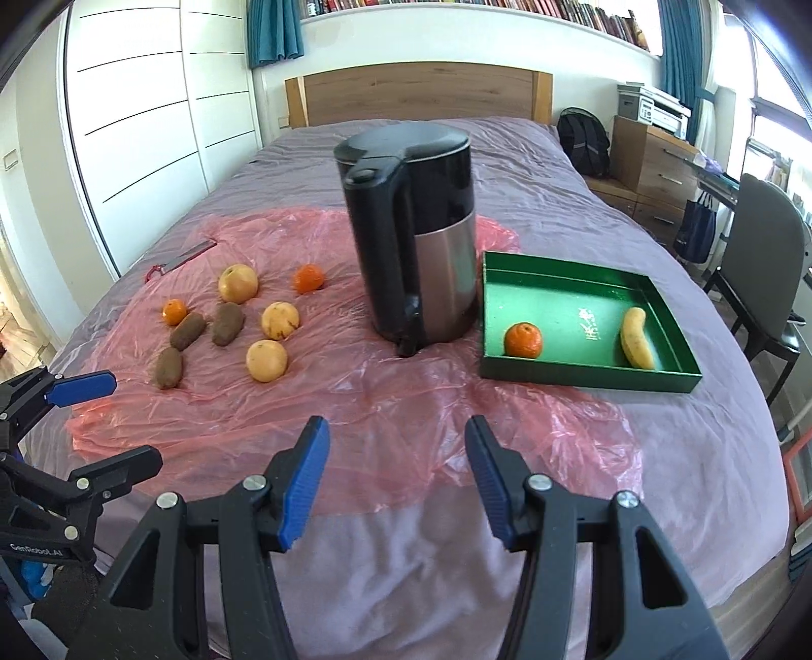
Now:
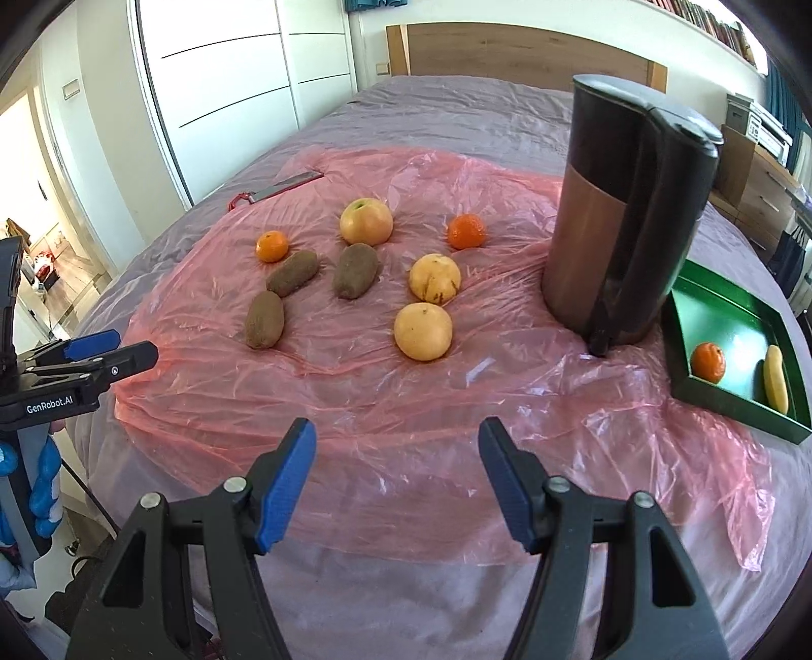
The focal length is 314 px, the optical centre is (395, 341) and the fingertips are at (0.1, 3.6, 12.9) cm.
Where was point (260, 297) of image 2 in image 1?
[164, 353]
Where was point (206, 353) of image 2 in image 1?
[131, 396]
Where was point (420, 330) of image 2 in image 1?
[258, 360]
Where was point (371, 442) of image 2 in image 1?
[226, 438]
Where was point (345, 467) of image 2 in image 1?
[210, 454]
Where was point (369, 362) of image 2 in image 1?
[232, 387]
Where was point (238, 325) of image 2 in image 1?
[151, 374]
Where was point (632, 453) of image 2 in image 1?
[419, 428]
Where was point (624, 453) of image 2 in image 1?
[412, 428]
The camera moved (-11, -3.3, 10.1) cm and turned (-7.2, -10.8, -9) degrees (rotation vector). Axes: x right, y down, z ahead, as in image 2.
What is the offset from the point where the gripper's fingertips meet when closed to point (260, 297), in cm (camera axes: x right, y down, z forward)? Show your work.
In image 1: (164, 353)
Lens distortion: too large to triangulate
Depth by eye ≈ 31.5 cm
Right of the camera ≈ -14.6 cm
Down from the camera ≈ -4.7 cm
Offset = (right, down, depth) − fingertips = (-14.6, -4.7, 31.5) − (0.1, 3.6, 12.9) = (-14.7, -8.3, 18.6) cm
Between the fingers? no
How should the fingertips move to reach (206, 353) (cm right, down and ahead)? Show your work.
In image 1: (131, 396)
Lens distortion: too large to triangulate
Depth by eye ≈ 28.6 cm
Right of the camera ≈ -19.9 cm
Down from the camera ≈ 1.3 cm
Offset = (right, down, depth) − fingertips = (-19.9, 1.3, 28.6) − (0.1, 3.6, 12.9) = (-20.0, -2.3, 15.7) cm
Between the fingers? no
